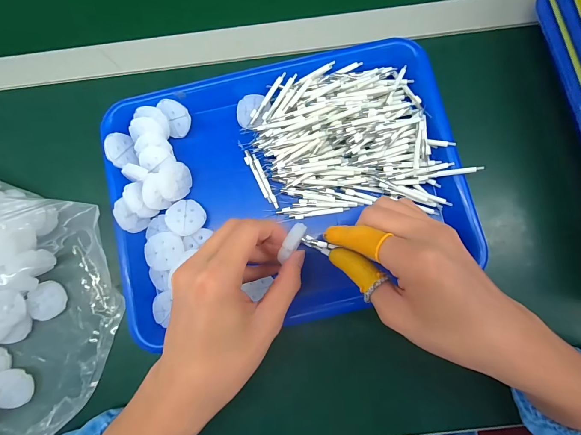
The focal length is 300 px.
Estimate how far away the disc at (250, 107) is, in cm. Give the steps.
Edge pixels: (259, 94), (241, 128)
Real span ≈ 3.9 cm
Span in pixels = sqrt((259 - 241)^2 + (128 - 94)^2) = 38 px
Distance = focal length * real span / span in pixels = 300 * 3.9 / 38 = 30.8 cm
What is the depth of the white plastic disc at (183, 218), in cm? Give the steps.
Edge pixels: (164, 218), (206, 218)
Real span ≈ 4.1 cm
Span in pixels = 206 - 164 = 42 px
Distance = focal length * real span / span in pixels = 300 * 4.1 / 42 = 29.3 cm
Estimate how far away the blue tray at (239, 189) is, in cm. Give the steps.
Edge pixels: (119, 262), (467, 182)
Real span ≈ 34.6 cm
Span in pixels = sqrt((467 - 119)^2 + (262 - 182)^2) = 357 px
Distance = focal length * real span / span in pixels = 300 * 34.6 / 357 = 29.1 cm
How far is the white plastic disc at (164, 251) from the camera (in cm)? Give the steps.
Edge pixels: (144, 250), (184, 250)
Real span ≈ 3.8 cm
Span in pixels = 184 - 144 = 40 px
Distance = focal length * real span / span in pixels = 300 * 3.8 / 40 = 28.5 cm
